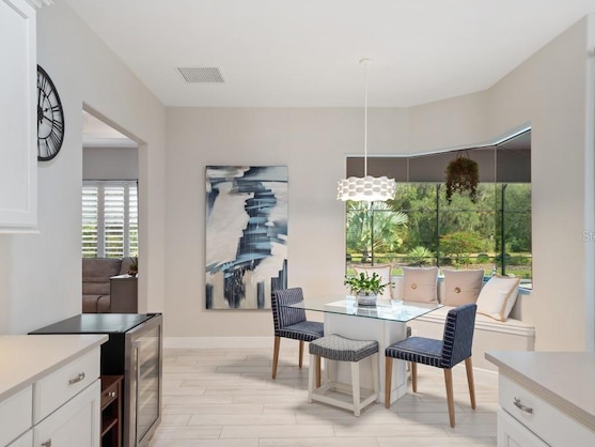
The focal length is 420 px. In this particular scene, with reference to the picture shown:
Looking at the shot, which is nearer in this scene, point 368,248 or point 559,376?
point 559,376

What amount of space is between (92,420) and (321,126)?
403cm

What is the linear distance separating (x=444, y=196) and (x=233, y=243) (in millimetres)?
2598

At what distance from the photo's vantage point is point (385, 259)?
5.16 m

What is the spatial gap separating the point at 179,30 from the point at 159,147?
74.2 inches

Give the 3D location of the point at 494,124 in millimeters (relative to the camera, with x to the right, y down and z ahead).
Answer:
(2042, -1024, 4368)

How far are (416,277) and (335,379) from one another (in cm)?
180

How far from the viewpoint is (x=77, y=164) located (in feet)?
9.63

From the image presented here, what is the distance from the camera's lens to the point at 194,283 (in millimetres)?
5020

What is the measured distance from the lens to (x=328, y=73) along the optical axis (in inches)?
161

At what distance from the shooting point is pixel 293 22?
3127 millimetres

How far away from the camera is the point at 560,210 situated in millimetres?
3238

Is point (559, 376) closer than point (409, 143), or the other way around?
point (559, 376)

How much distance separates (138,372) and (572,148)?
3.34m

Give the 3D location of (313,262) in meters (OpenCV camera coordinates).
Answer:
(0.19, 0.47, 5.04)

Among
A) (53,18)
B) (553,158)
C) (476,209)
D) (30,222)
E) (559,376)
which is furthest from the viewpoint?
(476,209)

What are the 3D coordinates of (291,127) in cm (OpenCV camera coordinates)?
(-8, -116, 512)

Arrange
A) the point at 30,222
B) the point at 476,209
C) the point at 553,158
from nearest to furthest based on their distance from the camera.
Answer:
1. the point at 30,222
2. the point at 553,158
3. the point at 476,209

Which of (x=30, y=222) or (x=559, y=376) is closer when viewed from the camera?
(x=559, y=376)

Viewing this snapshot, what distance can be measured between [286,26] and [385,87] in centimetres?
162

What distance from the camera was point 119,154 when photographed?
273 inches

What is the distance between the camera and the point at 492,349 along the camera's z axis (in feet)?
12.8

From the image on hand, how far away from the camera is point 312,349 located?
3.27 meters
